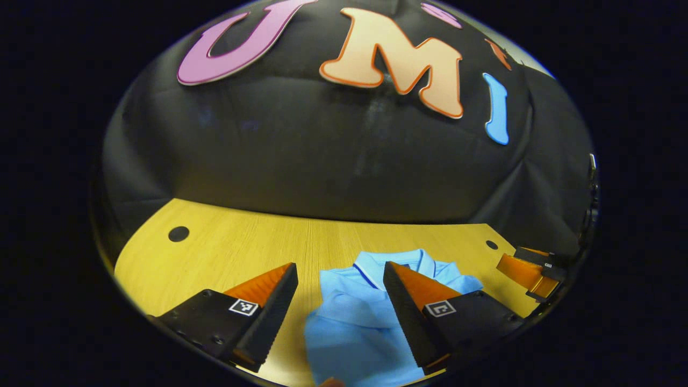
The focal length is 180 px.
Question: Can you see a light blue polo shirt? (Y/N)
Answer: Y.

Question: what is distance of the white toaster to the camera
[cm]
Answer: Not in this picture.

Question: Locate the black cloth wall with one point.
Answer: 333,161

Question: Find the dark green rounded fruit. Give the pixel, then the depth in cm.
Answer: Dark green rounded fruit not found.

